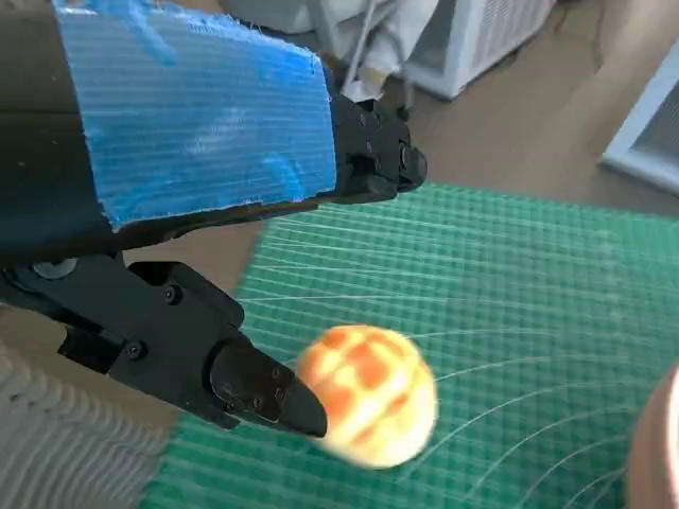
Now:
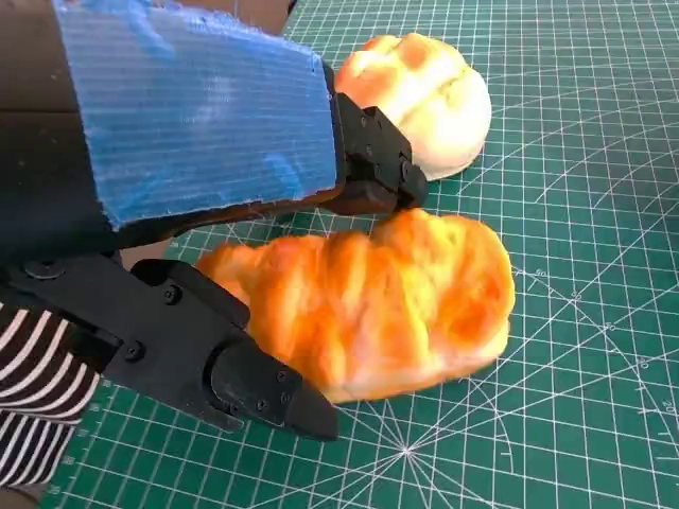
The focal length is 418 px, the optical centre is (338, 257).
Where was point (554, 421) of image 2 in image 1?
out of view
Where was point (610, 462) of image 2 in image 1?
out of view
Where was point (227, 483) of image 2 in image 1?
out of view
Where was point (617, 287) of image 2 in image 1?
out of view
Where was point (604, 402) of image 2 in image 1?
out of view
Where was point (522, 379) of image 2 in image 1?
out of view
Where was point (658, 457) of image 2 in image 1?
out of view
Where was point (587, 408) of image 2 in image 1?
out of view
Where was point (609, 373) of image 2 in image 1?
out of view
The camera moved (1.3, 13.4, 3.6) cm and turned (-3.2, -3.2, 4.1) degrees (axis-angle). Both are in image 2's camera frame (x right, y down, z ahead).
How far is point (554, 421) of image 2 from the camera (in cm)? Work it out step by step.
In image 1: out of view, so can't triangulate
Depth ≈ 13.8 cm
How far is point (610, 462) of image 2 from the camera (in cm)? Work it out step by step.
In image 1: out of view, so can't triangulate
Depth ≈ 13.0 cm
